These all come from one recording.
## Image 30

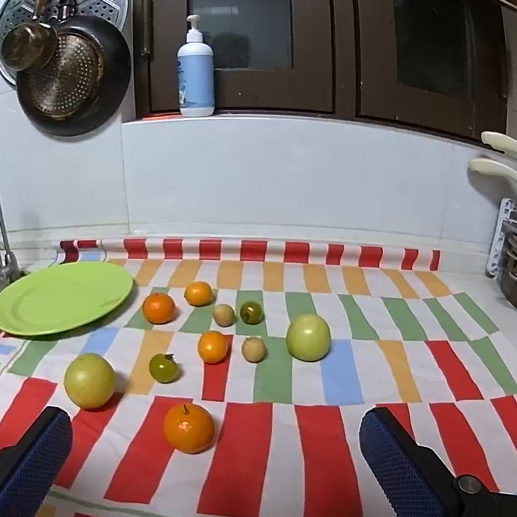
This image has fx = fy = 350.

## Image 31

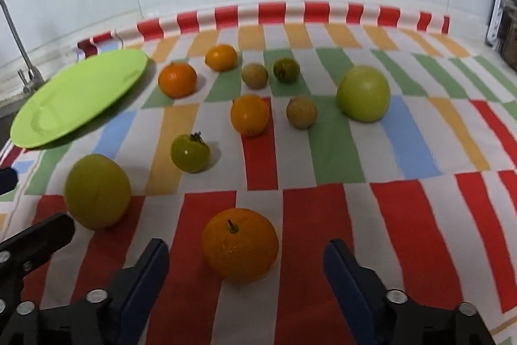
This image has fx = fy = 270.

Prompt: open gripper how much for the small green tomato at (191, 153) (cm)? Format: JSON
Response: {"answer_cm": 3.0}

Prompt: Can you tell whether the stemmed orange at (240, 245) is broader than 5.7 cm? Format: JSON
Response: {"answer": false}

